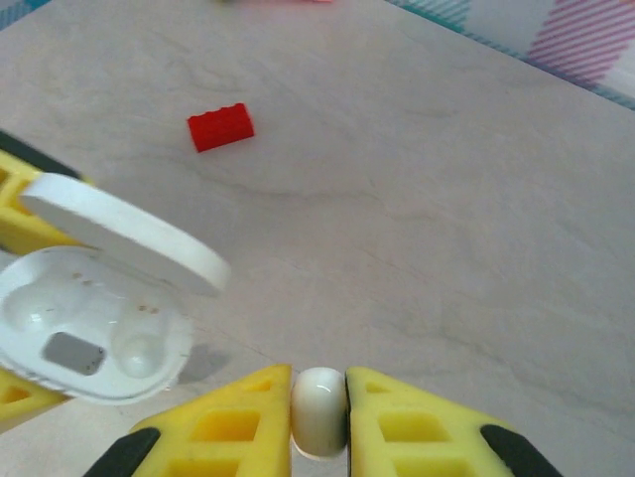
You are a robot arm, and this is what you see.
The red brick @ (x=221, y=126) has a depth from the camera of 400 mm.
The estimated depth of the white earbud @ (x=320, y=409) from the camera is 83 mm.
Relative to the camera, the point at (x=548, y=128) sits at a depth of 419 mm.
